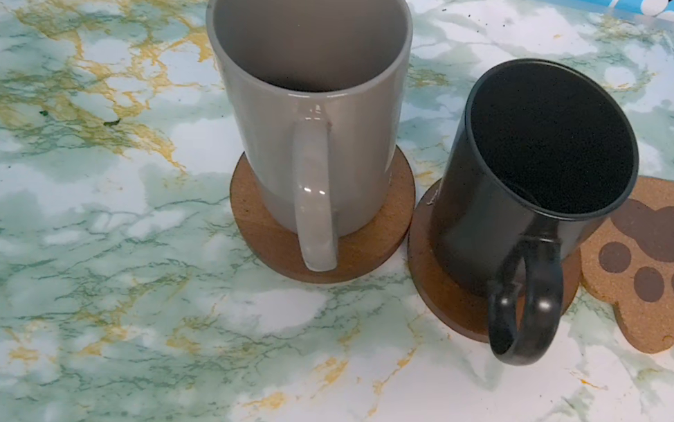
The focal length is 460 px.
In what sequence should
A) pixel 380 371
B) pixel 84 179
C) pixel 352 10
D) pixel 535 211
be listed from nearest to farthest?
pixel 535 211
pixel 352 10
pixel 380 371
pixel 84 179

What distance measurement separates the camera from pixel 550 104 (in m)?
0.220

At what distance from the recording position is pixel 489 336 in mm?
226

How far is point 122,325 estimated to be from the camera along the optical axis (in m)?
0.270

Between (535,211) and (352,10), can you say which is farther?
(352,10)

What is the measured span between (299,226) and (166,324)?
0.123 metres

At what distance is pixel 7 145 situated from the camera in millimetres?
324

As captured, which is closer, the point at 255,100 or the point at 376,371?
the point at 255,100

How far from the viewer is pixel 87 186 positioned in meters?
0.310

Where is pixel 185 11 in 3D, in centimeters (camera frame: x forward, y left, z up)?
(37.9, 10.7, 13.8)

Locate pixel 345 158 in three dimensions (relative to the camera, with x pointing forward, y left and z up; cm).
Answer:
(20.7, -0.6, 2.2)

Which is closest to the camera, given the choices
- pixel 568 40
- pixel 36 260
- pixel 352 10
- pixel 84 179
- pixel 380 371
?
pixel 352 10

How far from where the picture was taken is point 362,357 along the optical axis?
256 mm

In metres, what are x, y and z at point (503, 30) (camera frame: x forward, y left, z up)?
(0.376, -0.142, 0.142)

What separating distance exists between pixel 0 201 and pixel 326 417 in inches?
8.52

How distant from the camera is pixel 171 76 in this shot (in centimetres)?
35.0

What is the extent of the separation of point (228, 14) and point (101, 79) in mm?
179

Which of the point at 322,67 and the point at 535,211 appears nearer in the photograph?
the point at 535,211

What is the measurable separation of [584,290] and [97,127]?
12.64 inches

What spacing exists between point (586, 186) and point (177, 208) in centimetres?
23.4

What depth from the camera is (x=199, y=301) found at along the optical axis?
0.274 metres

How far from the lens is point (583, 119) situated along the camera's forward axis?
8.41 inches

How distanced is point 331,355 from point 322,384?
0.59 inches
